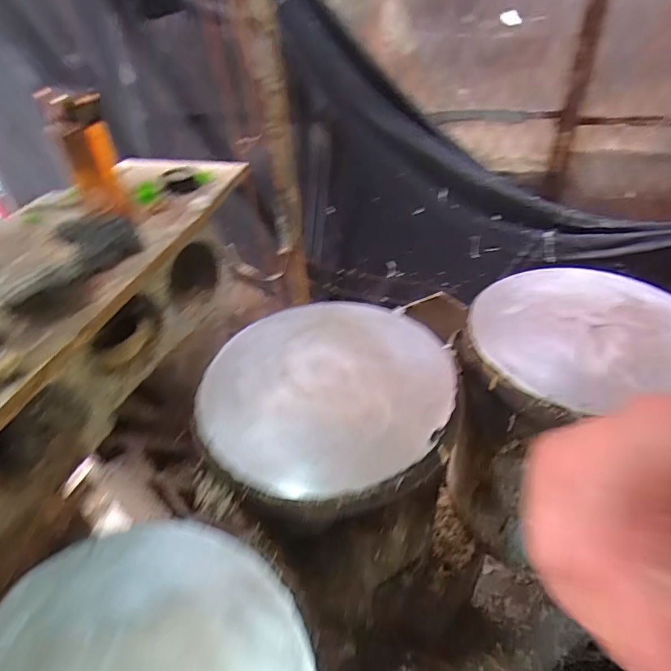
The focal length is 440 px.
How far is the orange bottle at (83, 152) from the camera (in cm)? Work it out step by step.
Edges: (63, 90), (121, 214)
Actual size ≈ 20.3 cm
Apparent size = √((121 − 63)² + (214 − 90)²) = 137 px
Depth = focal length × actual size / apparent size = 440 × 20.3 / 137 = 65.2 cm
